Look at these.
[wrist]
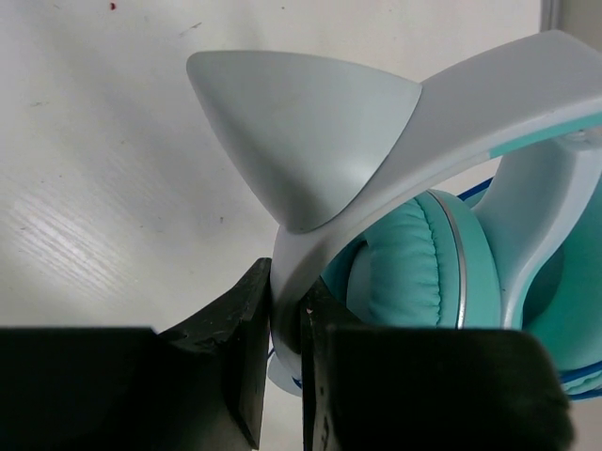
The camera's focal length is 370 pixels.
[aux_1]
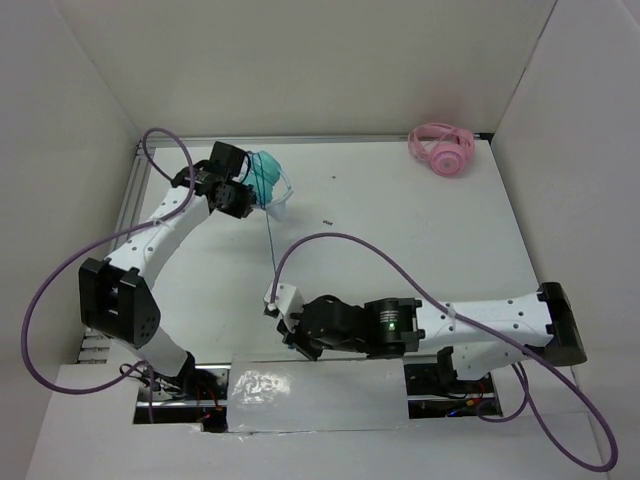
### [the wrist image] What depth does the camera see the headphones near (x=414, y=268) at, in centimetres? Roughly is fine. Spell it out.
Nine centimetres.

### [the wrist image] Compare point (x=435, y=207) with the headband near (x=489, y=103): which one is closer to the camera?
The headband near (x=489, y=103).

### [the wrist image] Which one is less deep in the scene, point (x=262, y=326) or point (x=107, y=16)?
Point (x=262, y=326).

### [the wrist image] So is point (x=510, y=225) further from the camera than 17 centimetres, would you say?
No.

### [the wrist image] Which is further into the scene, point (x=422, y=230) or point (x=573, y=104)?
Point (x=422, y=230).

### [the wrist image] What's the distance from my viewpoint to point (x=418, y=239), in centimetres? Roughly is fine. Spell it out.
Ten centimetres.

